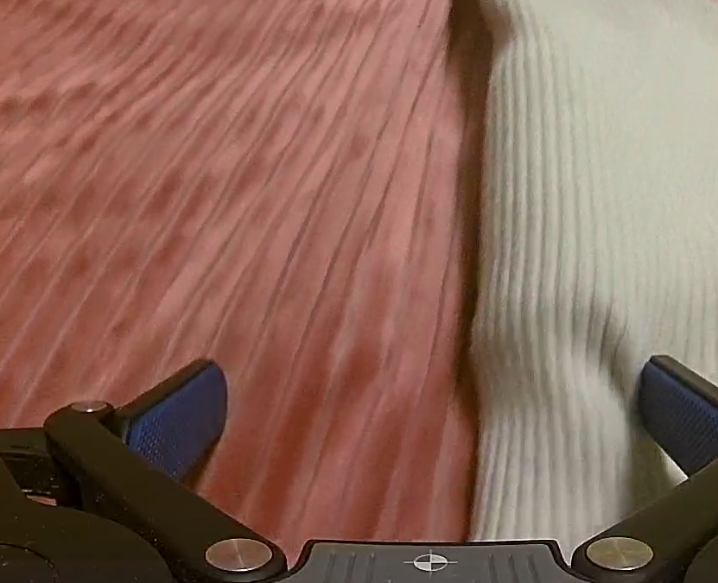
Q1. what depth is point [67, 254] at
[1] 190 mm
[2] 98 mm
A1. 1

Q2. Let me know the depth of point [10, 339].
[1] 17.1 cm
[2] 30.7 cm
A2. 1

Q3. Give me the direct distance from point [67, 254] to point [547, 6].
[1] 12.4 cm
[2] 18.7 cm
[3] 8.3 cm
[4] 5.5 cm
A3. 2

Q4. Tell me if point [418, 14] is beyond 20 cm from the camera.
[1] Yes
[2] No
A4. 1

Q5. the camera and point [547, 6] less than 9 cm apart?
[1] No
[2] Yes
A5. 1

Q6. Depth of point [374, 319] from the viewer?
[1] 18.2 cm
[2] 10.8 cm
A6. 1

